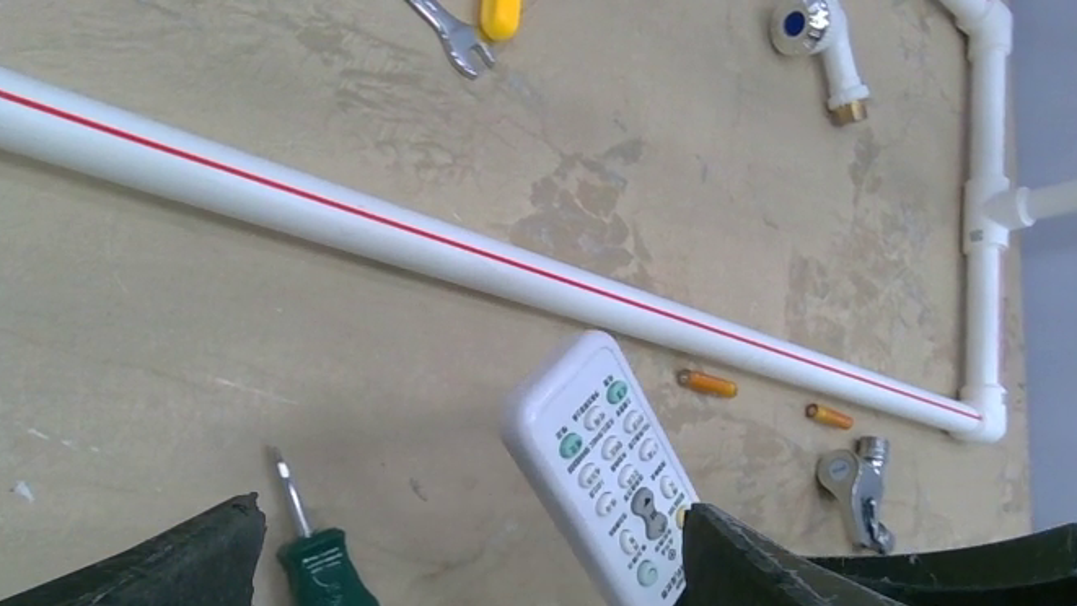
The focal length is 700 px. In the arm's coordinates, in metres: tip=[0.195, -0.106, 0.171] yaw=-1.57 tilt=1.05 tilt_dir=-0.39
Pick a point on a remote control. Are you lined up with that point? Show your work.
Remote control: pixel (589, 443)
Going straight down, the gripper lands at: (271, 486)
Error right in the picture: about 0.057 m
Error up in the picture: about 0.016 m
Picture right, in the arm's axes = (cos(yaw), sin(yaw)) = (cos(-1.57), sin(-1.57)) = (0.001, -1.000)
Picture up, in the arm's axes = (-sin(yaw), cos(yaw)) = (1.000, 0.001)
Move = error right * picture right + error up * picture up = 0.057 * (0.001, -1.000) + 0.016 * (1.000, 0.001) = (0.016, -0.057) m
Goal = tip + move = (0.195, -0.106) + (0.016, -0.057) = (0.211, -0.163) m
Length of the move = sqrt(0.016^2 + (-0.057)^2) = 0.059 m
Lined up (within 0.02 m)? 0.059 >= 0.02, so no
